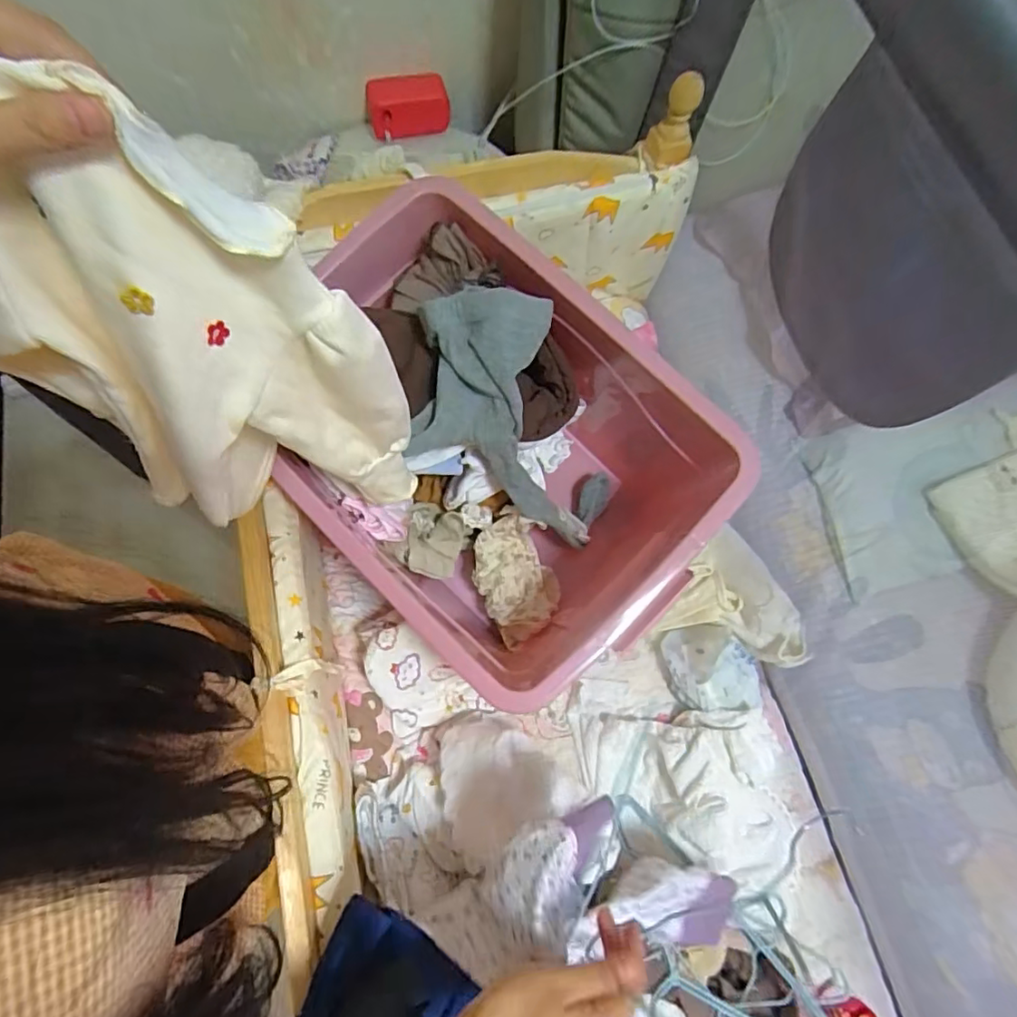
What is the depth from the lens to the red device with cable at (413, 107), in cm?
104.6
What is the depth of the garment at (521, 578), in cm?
70.1
